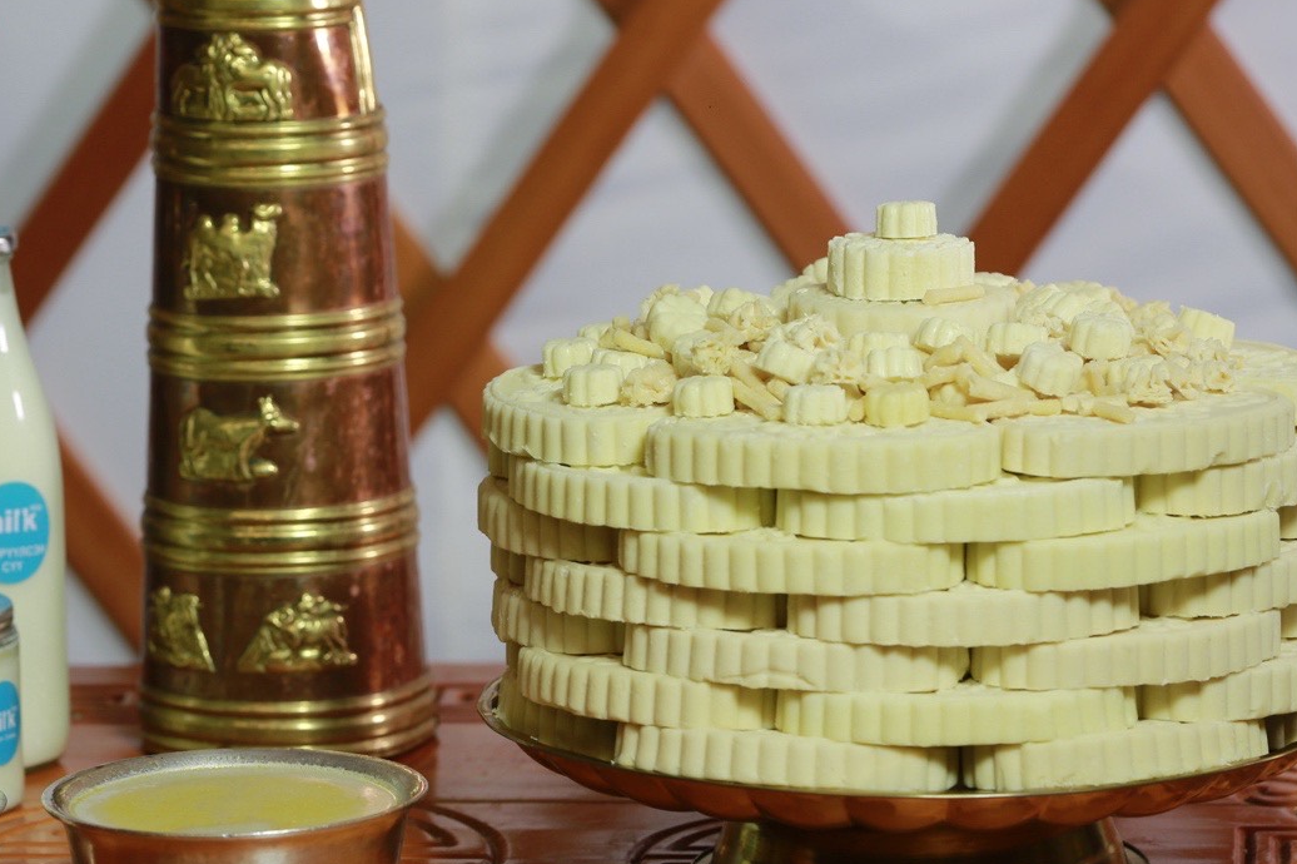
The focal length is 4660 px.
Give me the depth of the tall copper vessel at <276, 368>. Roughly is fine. 2.3 metres
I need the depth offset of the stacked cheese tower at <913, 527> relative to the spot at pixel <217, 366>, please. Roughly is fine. -0.4 metres
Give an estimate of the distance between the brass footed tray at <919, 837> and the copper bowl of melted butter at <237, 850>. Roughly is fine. 0.3 metres
